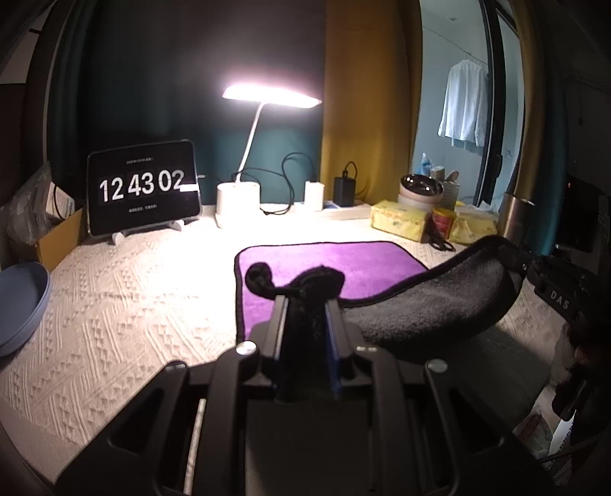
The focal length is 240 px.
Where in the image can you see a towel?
(336,267)

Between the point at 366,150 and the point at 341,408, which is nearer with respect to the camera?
the point at 341,408

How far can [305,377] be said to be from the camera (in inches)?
4.06

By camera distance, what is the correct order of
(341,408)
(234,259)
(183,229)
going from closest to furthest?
(341,408), (234,259), (183,229)

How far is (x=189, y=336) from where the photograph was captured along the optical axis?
0.667 feet

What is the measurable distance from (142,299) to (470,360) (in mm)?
391

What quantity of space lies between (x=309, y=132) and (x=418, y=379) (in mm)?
537

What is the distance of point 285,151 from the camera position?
502 millimetres

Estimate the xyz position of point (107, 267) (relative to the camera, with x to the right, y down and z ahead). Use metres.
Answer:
(-0.309, 0.033, 0.271)

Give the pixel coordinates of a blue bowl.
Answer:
(19, 305)

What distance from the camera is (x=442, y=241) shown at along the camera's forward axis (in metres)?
0.462

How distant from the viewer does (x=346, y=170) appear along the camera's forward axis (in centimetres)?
52.0

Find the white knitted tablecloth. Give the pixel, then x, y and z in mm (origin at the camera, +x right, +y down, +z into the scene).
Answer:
[126, 305], at (-213, 72, 217)

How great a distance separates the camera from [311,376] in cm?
10.4

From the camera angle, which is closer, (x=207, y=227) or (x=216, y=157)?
(x=207, y=227)

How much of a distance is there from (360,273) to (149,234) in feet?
1.273

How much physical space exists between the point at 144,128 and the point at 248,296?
44.8cm

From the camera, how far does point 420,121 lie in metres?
1.977

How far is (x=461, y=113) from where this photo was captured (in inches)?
54.22

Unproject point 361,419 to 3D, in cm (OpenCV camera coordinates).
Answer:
(4.6, 13.7, 14.4)
